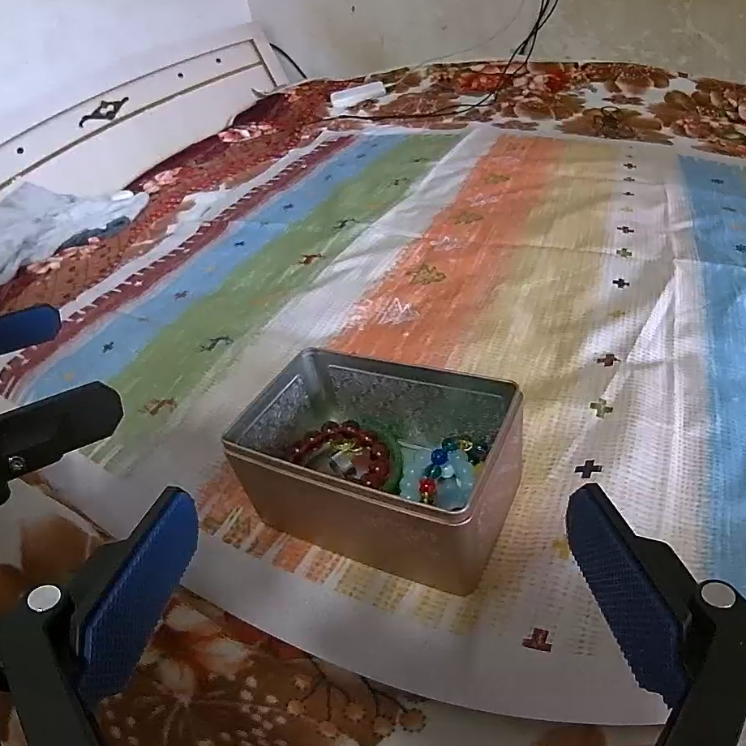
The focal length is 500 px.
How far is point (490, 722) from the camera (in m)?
0.181
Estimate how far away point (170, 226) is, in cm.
73.7
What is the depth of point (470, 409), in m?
0.281
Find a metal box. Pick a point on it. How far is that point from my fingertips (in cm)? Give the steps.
Where the fingertips would meet: pixel (393, 500), depth ≈ 12.9 cm
Metal box: pixel (425, 543), depth ≈ 21.5 cm
Forward = object depth - fingertip depth = 21.5 - 12.9 = 8.6 cm
Right of the fingertips ≈ 1.5 cm
Down from the fingertips ≈ 4.5 cm
Total distance = √(forward² + right² + down²) = √(8.6² + 1.5² + 4.5²) = 9.8 cm
